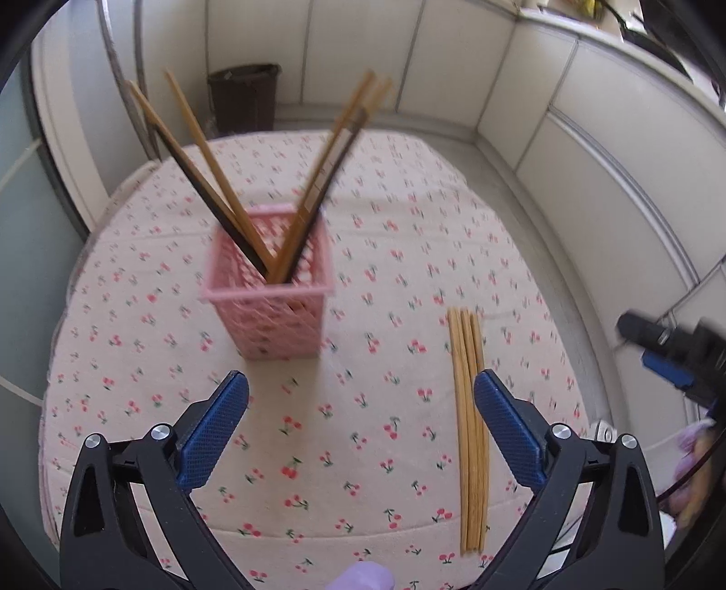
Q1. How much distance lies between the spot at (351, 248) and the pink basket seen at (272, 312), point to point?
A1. 0.160 meters.

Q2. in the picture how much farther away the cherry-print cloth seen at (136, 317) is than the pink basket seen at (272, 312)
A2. 0.052 meters.

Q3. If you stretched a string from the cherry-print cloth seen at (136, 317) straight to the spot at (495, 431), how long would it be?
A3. 0.311 meters.

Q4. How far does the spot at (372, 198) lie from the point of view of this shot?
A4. 0.348 meters.

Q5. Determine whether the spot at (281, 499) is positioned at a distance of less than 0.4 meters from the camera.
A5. Yes.

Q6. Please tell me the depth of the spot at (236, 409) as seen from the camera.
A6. 0.093 meters.

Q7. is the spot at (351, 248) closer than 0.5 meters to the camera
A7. Yes.

